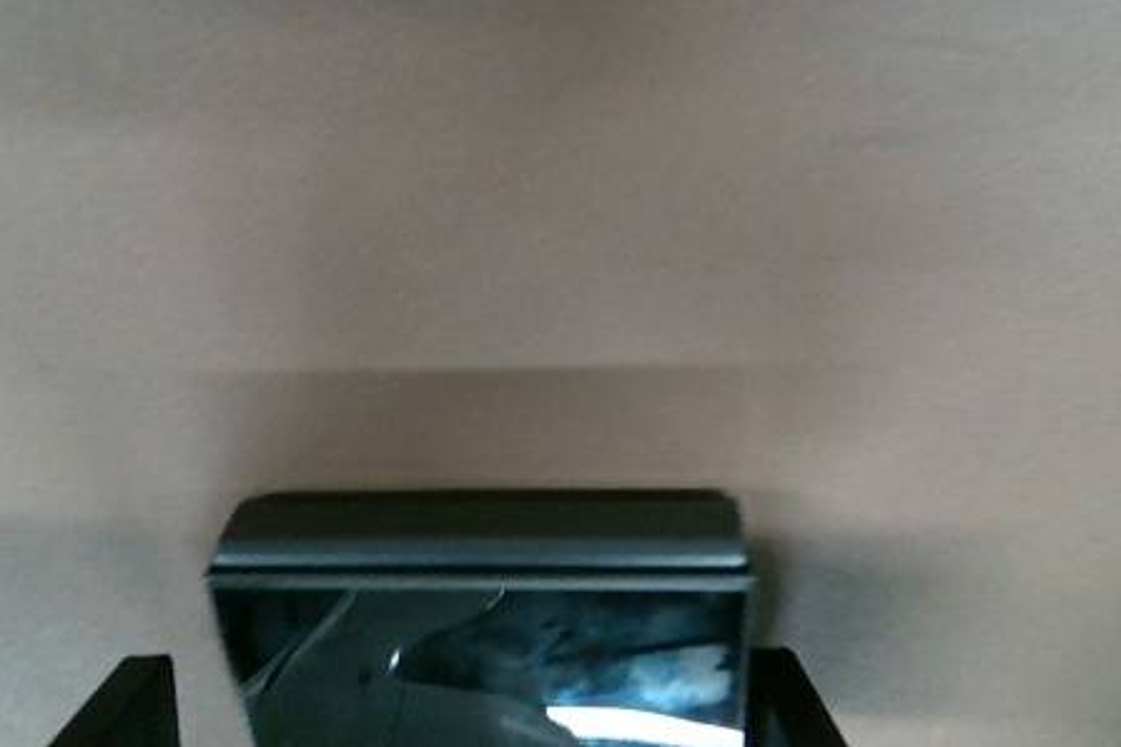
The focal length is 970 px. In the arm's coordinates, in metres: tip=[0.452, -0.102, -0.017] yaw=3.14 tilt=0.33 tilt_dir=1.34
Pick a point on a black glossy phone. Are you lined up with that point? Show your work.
Black glossy phone: pixel (482, 715)
Going straight down, the gripper lands at: (461, 670)
Offset right in the image ≈ 0.007 m
Offset up in the image ≈ 0.016 m, after correcting for the viewing angle (in raw pixels, the point is below the landing spot)
Image right, in the arm's axes = (cos(yaw), sin(yaw)) = (cos(3.14), sin(3.14)) = (-1.000, 0.002)
Image up, in the arm's axes = (-sin(yaw), cos(yaw)) = (-0.002, -1.000)
Move = offset right · image right + offset up · image up = 0.007 · (-1.000, 0.002) + 0.016 · (-0.002, -1.000) = (-0.007, -0.016) m
Target = tip + move = (0.452, -0.102) + (-0.007, -0.016) = (0.445, -0.118) m
Length of the move = √((-0.007)² + (-0.016)²) = 0.017 m
Lined up (within 0.02 m)? 0.017 < 0.02, so yes
